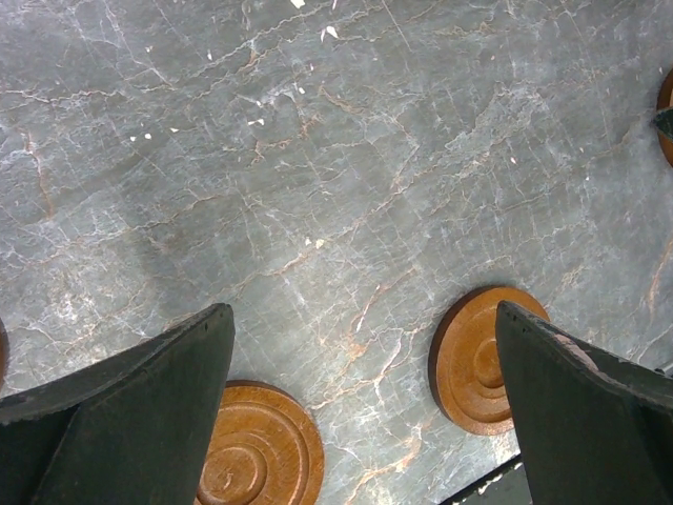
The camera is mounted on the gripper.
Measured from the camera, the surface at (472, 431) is 0.32 metres away.
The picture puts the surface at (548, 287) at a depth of 0.35 metres.
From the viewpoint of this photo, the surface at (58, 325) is 0.24 metres away.
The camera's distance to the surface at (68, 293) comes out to 0.24 metres.
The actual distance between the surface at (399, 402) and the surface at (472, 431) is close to 0.06 metres.
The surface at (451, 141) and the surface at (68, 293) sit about 0.25 metres from each other.
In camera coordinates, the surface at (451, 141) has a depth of 0.31 metres.
